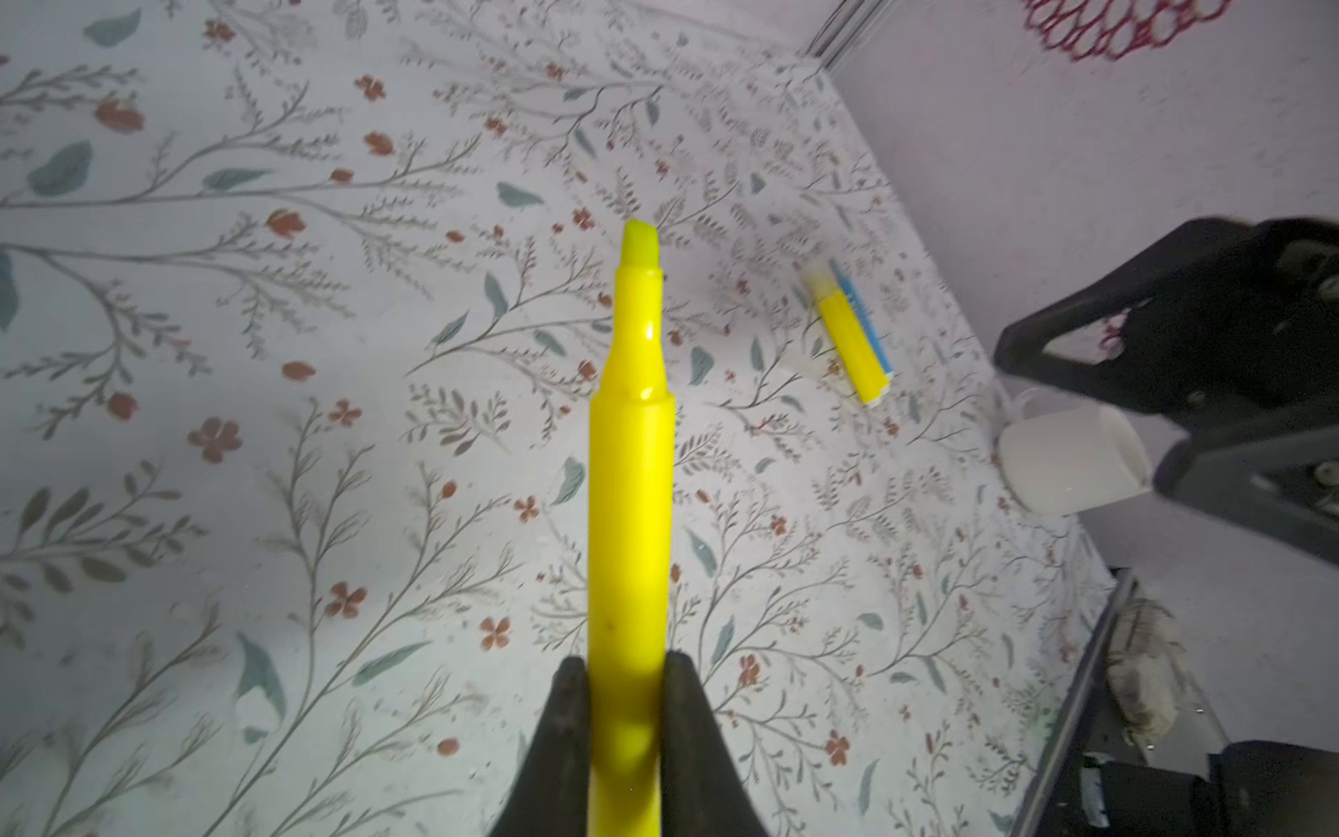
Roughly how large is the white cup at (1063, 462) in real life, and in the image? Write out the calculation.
Physical size ≈ 13.6 cm
Opposite edges: (1003, 476), (1142, 444)
Size in the image = √((1142 - 1003)² + (476 - 444)²) = 143 px
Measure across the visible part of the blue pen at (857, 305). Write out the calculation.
Physical size ≈ 11.7 cm
Opposite edges: (832, 258), (892, 372)
Size in the image = √((892 - 832)² + (372 - 258)²) = 129 px
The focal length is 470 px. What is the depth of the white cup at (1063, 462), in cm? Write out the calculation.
Distance from the camera = focal length × physical size / size in the image = 470 × 13.6 / 143 = 44.7 cm
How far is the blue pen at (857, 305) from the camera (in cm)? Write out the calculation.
Distance from the camera = focal length × physical size / size in the image = 470 × 11.7 / 129 = 42.6 cm
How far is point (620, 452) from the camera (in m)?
0.076
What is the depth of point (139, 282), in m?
0.190
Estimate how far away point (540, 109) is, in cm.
33.3
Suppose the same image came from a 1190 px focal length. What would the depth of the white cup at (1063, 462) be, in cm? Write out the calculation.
Distance from the camera = focal length × physical size / size in the image = 1190 × 13.6 / 143 = 113.2 cm
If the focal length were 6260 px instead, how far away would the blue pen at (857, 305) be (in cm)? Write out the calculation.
Distance from the camera = focal length × physical size / size in the image = 6260 × 11.7 / 129 = 567.8 cm
